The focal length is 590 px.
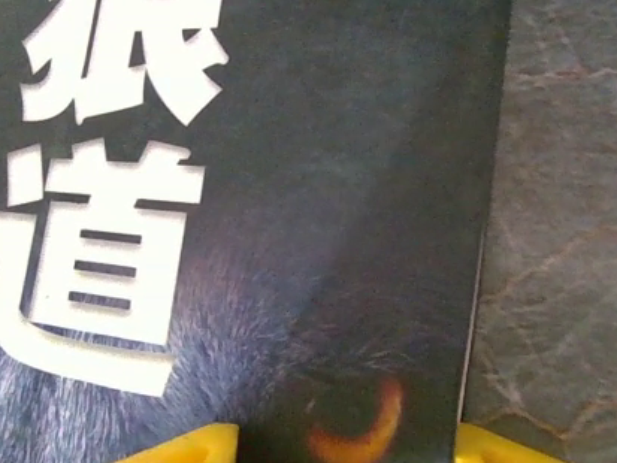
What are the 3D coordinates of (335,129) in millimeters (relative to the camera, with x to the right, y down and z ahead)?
(5, -19, 107)

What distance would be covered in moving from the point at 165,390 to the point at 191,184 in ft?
0.129

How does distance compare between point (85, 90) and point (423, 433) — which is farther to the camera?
point (85, 90)

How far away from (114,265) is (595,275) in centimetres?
9.0

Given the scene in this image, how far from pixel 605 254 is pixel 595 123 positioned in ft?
0.073

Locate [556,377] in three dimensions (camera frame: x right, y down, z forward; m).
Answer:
(0.039, 0.023, 0.089)

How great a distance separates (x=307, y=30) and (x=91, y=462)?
0.091 meters

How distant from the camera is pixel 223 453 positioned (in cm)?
8.3

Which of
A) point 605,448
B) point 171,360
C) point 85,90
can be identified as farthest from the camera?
point 85,90

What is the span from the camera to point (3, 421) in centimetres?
11.9

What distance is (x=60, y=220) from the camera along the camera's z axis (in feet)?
0.417

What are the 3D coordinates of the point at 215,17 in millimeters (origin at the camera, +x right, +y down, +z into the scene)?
(-19, -44, 120)

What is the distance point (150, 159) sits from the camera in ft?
0.398

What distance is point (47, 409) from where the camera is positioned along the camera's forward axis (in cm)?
11.5

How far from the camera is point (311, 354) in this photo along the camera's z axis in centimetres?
10.1

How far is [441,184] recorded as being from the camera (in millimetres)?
99

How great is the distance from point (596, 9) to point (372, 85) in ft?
0.133

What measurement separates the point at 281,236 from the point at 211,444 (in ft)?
0.125

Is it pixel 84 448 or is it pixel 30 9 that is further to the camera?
pixel 30 9

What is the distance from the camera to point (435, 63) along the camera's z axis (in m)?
0.104

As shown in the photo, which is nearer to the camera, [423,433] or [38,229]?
[423,433]

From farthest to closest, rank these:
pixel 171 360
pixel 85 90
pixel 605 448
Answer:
pixel 85 90 > pixel 171 360 > pixel 605 448

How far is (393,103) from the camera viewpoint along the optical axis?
0.344 ft
